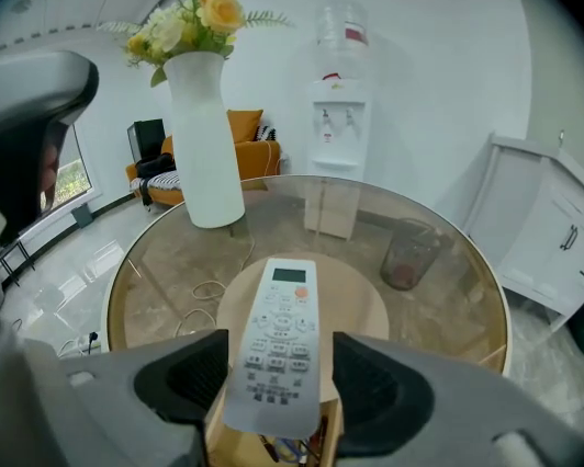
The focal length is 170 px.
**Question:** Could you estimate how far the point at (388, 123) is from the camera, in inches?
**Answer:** 33 in, roughly.

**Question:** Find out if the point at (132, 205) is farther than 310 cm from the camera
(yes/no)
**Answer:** No.

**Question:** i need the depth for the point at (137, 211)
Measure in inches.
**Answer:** The camera is 62 in from the point at (137, 211).

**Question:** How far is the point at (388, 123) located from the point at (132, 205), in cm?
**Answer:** The distance is about 306 cm.

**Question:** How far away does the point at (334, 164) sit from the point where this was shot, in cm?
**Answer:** Its depth is about 83 cm.

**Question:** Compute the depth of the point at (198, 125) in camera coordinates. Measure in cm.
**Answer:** Roughly 17 cm.

